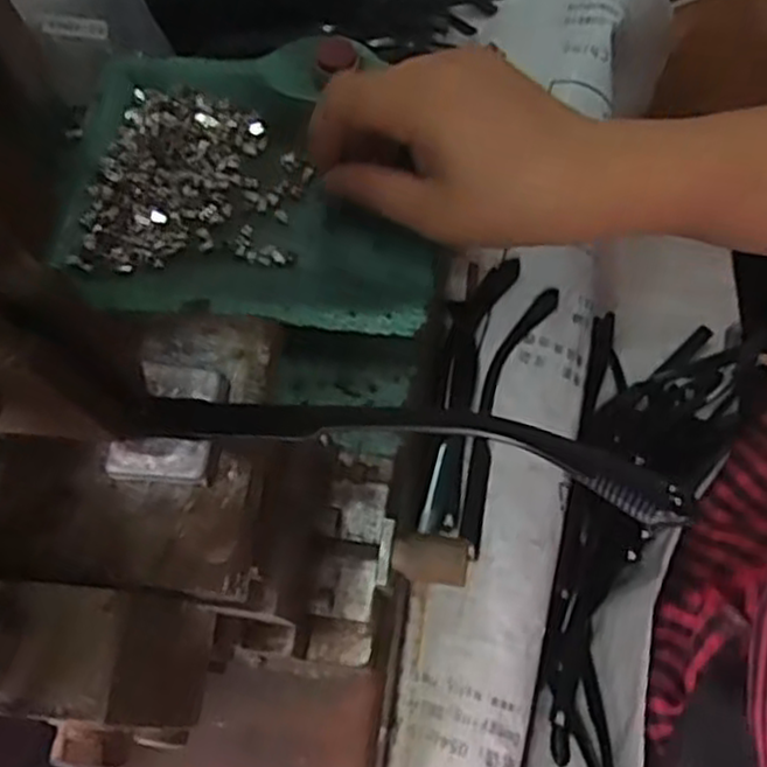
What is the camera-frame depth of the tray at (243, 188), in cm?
43.8
